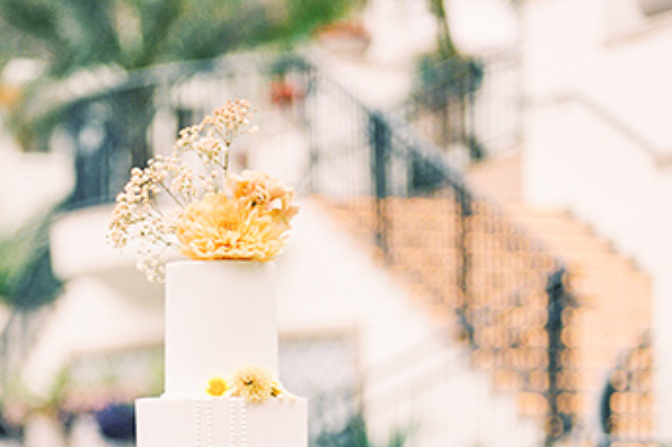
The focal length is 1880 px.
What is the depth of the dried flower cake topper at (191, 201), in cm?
296.1
